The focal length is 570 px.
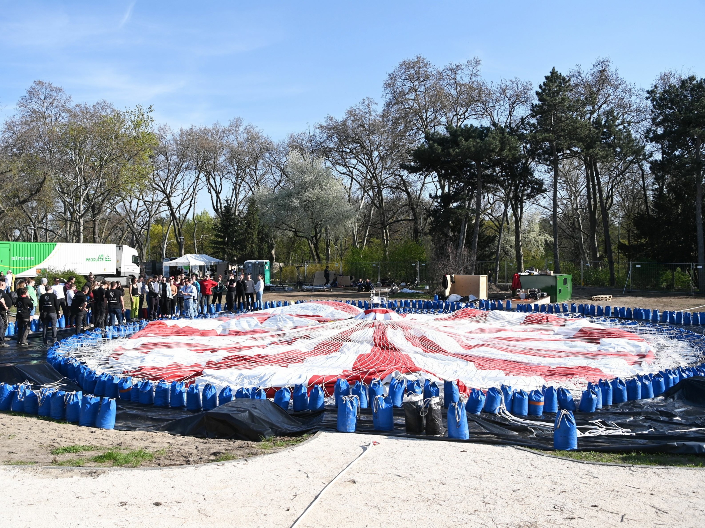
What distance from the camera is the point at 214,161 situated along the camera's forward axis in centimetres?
5512

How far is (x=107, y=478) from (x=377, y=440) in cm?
292

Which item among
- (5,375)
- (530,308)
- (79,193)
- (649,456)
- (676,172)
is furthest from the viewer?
(79,193)

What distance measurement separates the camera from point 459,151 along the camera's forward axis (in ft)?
103

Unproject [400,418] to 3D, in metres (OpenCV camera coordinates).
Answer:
(0.66, 2.11, 7.82)

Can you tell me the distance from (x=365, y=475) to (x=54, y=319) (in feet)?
37.2

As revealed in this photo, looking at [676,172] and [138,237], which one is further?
[138,237]

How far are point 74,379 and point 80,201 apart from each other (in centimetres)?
2880

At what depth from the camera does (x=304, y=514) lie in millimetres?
4504

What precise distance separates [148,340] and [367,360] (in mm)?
5775

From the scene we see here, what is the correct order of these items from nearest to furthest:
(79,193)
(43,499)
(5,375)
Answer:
(43,499) → (5,375) → (79,193)

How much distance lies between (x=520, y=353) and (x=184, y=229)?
68485mm

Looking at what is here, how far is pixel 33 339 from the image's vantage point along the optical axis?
48.6 feet

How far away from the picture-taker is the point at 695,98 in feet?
97.7

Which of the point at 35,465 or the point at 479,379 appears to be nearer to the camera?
the point at 35,465

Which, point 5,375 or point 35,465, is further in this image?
point 5,375

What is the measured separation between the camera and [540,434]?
7.04 metres

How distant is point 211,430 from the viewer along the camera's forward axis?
275 inches

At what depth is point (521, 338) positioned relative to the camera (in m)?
13.4

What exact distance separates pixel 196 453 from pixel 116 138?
35.3 meters

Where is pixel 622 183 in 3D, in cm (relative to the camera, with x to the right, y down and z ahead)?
(2156, -641, 4597)

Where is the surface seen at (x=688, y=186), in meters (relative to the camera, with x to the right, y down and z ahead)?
(19.39, -4.48, 33.23)

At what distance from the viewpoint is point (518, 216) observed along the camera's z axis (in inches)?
1593
